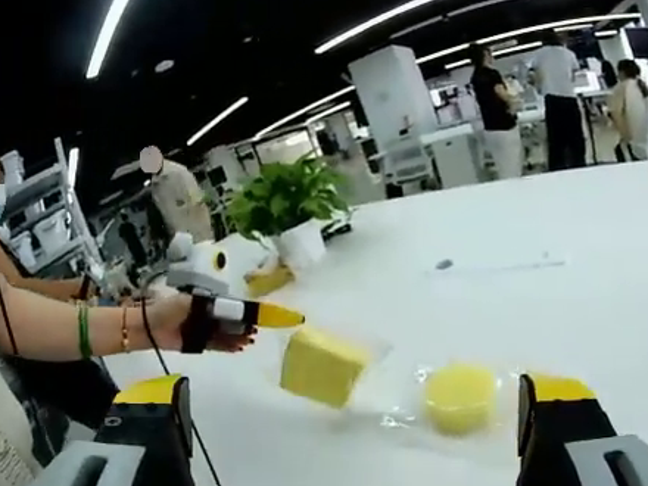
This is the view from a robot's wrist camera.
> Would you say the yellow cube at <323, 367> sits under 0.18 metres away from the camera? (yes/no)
No
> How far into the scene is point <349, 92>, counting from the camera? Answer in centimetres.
530.3
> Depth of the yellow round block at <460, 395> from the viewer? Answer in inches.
10.7
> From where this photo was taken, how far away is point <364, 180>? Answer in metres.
4.959
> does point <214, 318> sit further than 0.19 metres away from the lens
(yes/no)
Yes
